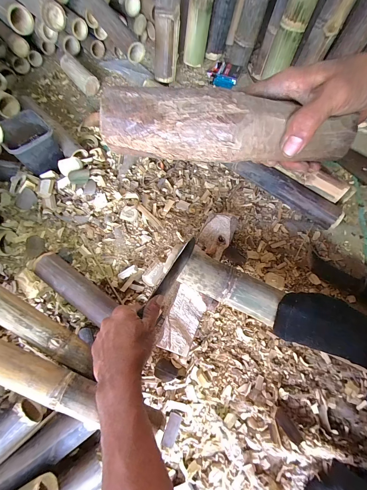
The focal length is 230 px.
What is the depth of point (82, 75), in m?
0.739
